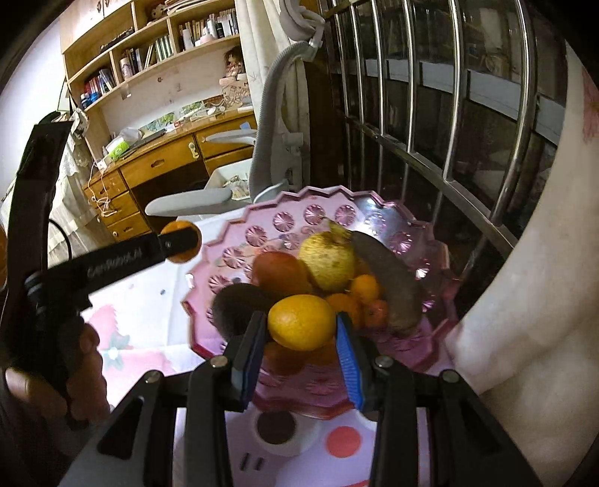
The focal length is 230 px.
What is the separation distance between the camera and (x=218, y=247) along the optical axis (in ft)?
0.876

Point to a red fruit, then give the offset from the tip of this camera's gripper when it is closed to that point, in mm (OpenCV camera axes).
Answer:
(278, 272), offset (-23, -23, 91)

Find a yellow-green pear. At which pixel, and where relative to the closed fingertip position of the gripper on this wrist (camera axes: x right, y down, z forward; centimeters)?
(329, 259), offset (2.8, -3.5, 10.2)

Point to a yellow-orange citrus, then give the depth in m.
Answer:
(301,321), 0.107 m

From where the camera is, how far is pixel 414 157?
1.212 ft

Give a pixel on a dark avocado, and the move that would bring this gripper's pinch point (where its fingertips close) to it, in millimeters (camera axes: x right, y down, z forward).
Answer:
(231, 307), offset (-57, 4, 50)

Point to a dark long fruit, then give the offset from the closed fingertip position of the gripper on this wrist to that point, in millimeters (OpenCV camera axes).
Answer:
[388,276], offset (87, -18, 87)

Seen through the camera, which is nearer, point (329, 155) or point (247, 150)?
point (329, 155)

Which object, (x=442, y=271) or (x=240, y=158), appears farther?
(x=240, y=158)

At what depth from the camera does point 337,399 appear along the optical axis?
136mm

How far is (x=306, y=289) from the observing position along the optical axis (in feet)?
0.764

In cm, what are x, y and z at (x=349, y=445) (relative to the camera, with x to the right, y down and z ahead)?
(4.5, 17.2, 15.5)

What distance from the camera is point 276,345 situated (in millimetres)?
165

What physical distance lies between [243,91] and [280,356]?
146.9cm

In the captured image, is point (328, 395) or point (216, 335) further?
point (216, 335)

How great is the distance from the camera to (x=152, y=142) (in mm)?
956

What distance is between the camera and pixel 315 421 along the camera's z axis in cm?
17.7

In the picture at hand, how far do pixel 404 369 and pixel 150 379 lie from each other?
0.303 feet

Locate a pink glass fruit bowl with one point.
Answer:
(284, 209)

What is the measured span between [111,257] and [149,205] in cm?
50.1

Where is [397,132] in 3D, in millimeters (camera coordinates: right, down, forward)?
(214, -277, 418)

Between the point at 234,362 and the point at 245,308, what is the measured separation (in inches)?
4.03

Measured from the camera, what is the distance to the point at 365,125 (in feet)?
1.739
